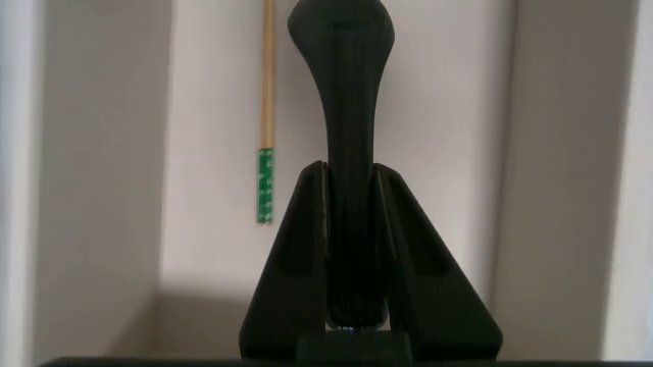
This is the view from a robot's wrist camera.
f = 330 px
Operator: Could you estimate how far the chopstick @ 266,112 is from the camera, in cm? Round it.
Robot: 34 cm.
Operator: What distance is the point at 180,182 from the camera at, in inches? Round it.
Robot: 14 in.
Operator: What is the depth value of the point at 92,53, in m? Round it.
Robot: 0.24 m.
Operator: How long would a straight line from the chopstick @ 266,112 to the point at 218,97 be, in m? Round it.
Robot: 0.05 m.
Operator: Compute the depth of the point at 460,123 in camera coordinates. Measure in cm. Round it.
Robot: 33 cm.
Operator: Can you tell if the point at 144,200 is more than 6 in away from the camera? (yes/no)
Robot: Yes.
